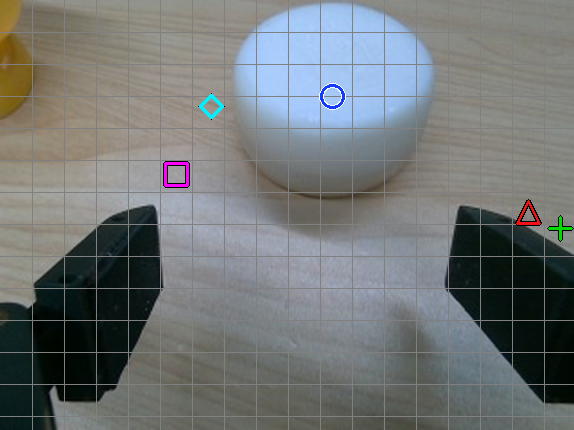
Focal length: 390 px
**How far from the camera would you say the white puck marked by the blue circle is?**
around 0.114 meters

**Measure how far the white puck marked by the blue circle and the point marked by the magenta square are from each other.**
around 0.065 meters

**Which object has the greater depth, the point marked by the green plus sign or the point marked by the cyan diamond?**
the point marked by the cyan diamond

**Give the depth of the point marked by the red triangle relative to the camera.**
around 0.136 meters

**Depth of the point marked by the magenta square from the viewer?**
around 0.144 meters

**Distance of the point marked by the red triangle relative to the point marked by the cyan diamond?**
around 0.125 meters

